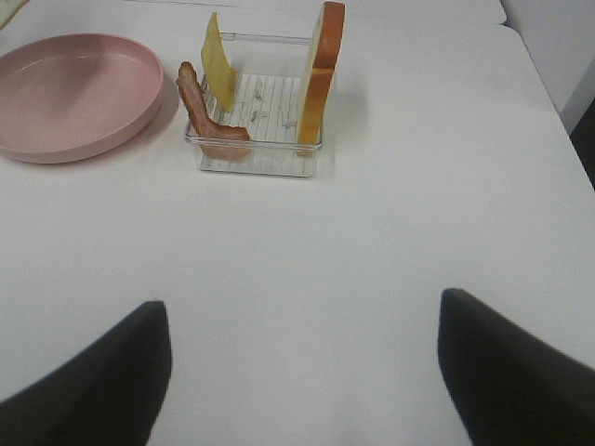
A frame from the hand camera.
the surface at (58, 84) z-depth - 0.55 meters.
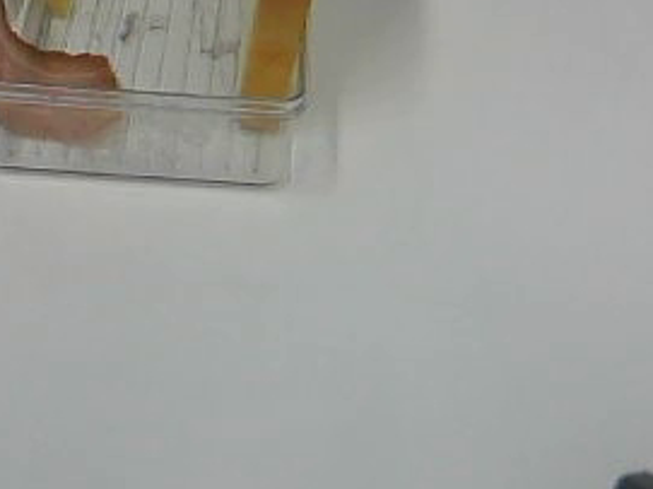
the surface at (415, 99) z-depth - 0.51 meters.
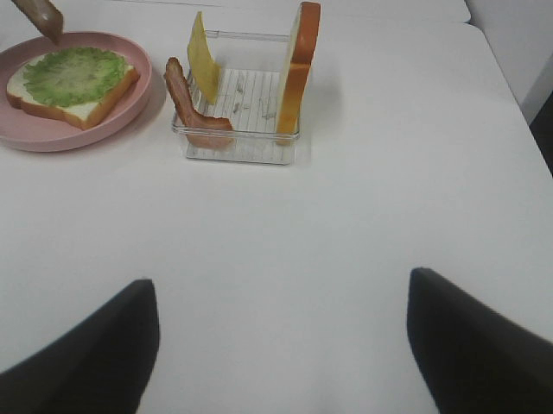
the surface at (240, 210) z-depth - 0.43 meters.
